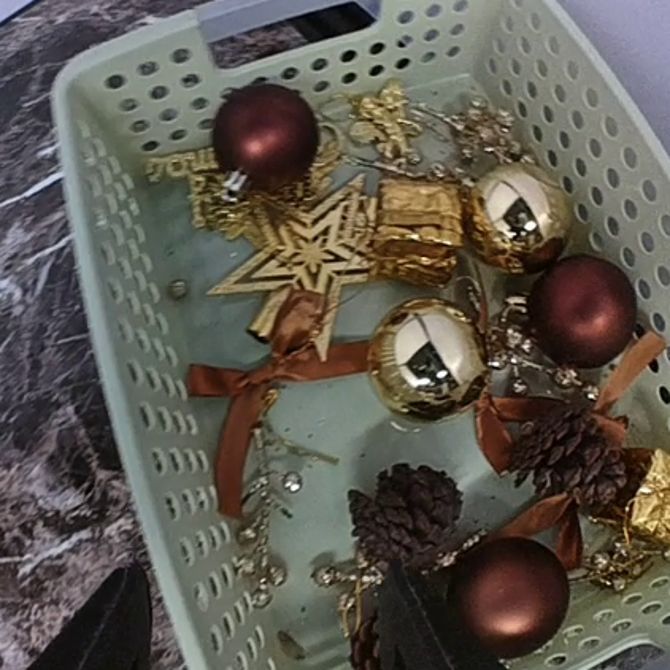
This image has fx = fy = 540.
Q1. If you scatter-plot the objects' pixel coordinates on matplotlib's default y-up axes without inverting them, which of the maroon bauble at (583, 305) or the red bauble at (265, 135) is plotted lower?
A1. the red bauble

Q2. If someone looked at this image through the back of the sheet, on which side of the gold bauble at (427, 350) would they see the red bauble at (265, 135), right or left?
A2. right

Q3. If a spotlight sweeping sideways lit the maroon bauble at (583, 305) first and then the red bauble at (265, 135), which way was it moving, right or left?
A3. left

Q4. When passing the maroon bauble at (583, 305) over to the gold bauble at (427, 350), does the object travel leftward in the photo?
A4. yes

